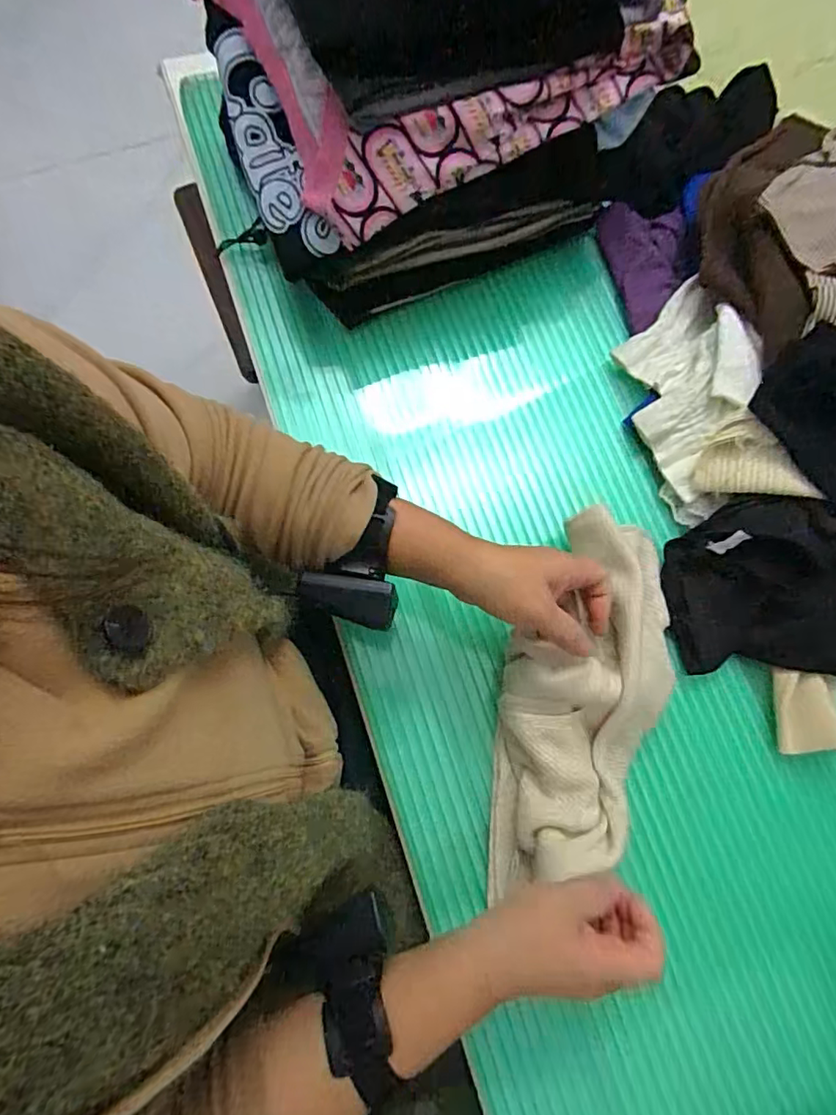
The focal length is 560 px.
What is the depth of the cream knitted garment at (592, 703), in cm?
43.9
